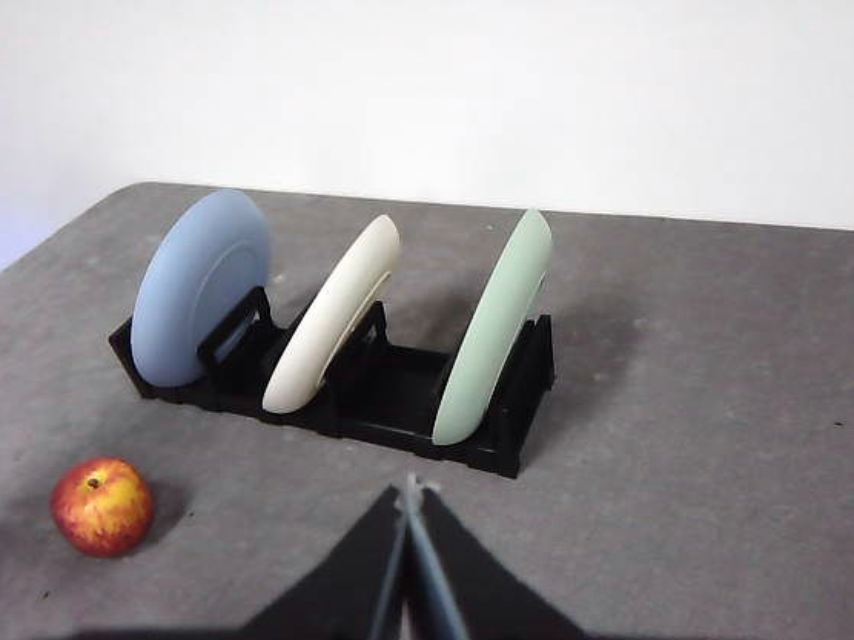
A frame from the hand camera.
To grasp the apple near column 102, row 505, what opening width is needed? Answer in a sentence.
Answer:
It's about 80 mm across.
